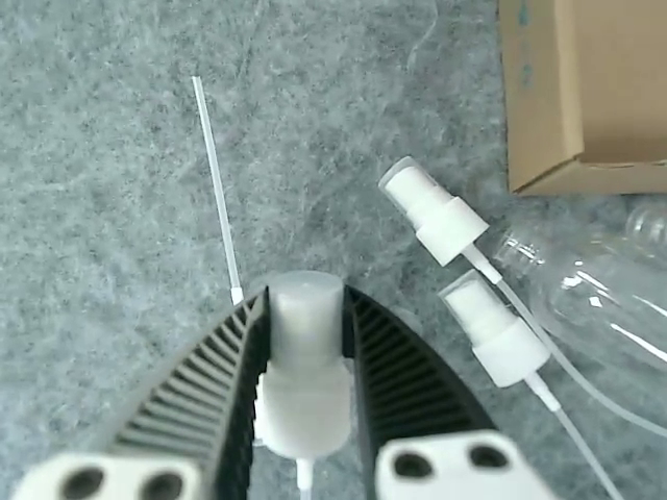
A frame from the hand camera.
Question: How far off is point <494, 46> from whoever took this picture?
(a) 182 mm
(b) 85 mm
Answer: a

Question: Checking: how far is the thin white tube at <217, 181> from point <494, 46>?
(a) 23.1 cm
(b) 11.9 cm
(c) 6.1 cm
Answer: b

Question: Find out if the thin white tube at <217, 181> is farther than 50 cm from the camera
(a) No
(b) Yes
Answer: a

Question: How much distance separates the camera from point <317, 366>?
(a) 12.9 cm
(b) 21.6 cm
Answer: a

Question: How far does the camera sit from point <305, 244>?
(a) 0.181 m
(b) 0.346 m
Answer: a

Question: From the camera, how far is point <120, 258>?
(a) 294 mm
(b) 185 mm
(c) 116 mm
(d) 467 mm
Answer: b

